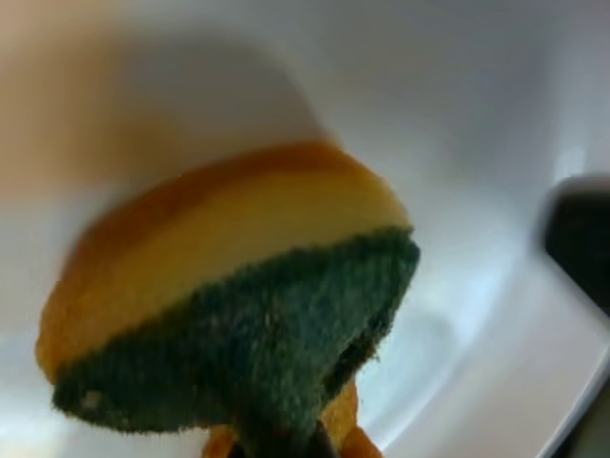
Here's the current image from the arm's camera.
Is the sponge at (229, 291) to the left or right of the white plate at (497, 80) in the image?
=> left
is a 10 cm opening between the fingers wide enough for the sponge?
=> yes
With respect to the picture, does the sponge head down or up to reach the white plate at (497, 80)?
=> up
